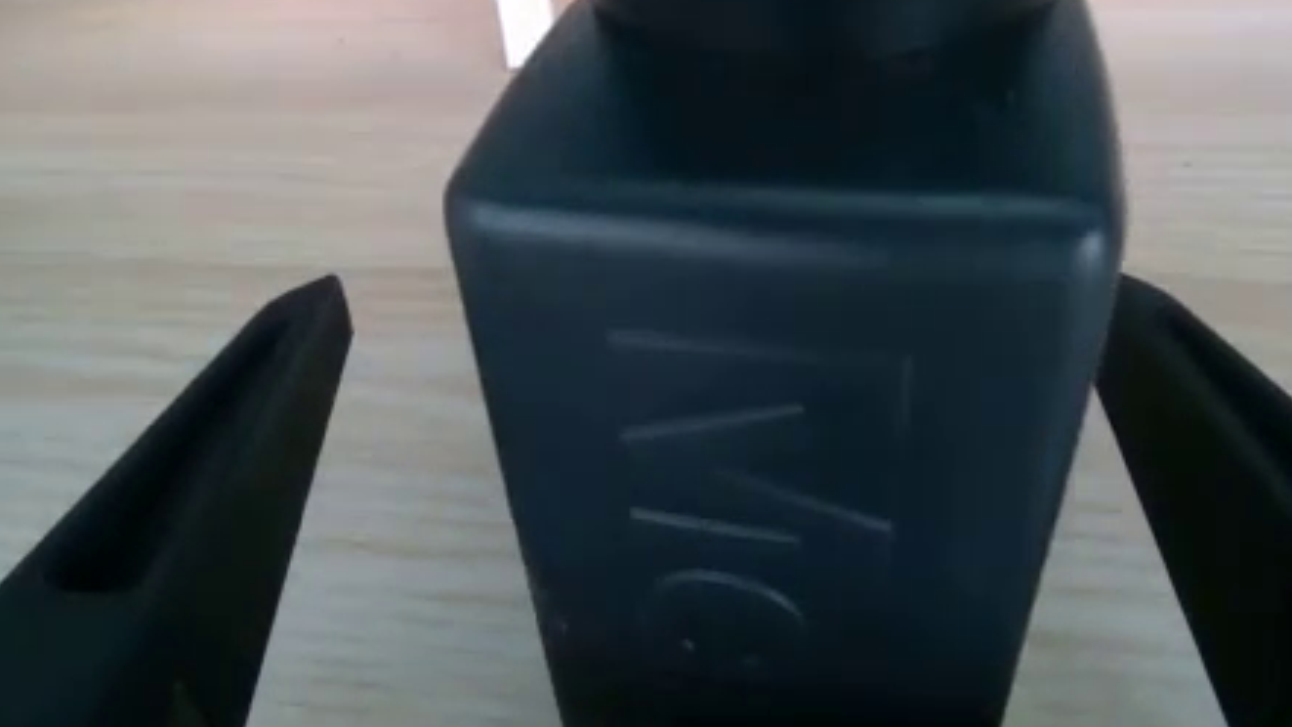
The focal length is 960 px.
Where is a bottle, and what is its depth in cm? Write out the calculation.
Location: (786, 186)
Edges: (470, 326), (1103, 326)
Span in pixels = 1103 - 470 = 633 px
Actual span: about 3.5 cm
Distance from the camera = focal length * actual span / span in pixels = 960 * 3.5 / 633 = 5.3 cm
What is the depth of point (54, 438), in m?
0.197
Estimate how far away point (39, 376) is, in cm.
21.5
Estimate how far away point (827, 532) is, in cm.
6.1
